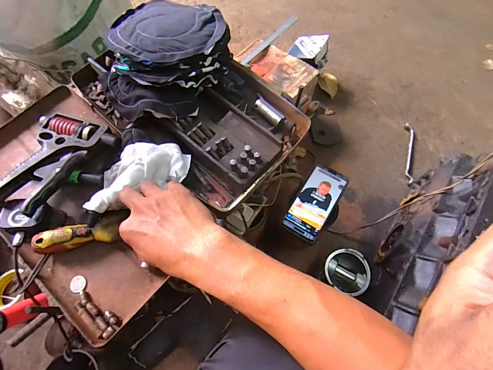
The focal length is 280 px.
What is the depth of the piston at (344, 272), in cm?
65.9
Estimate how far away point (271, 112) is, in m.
0.43
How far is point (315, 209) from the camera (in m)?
0.56
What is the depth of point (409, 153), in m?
0.85
